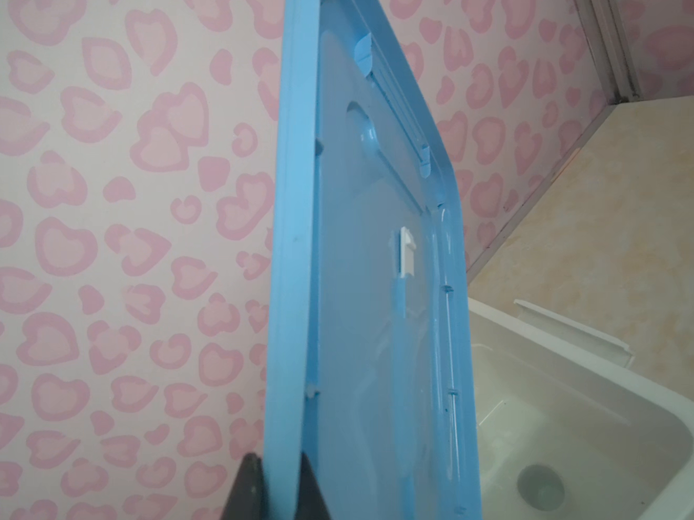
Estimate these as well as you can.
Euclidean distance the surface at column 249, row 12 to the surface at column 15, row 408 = 22.4 in.
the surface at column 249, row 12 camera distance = 17.1 in.
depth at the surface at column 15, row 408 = 14.9 in.
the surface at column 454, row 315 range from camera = 10.7 in.
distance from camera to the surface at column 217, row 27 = 16.5 in.
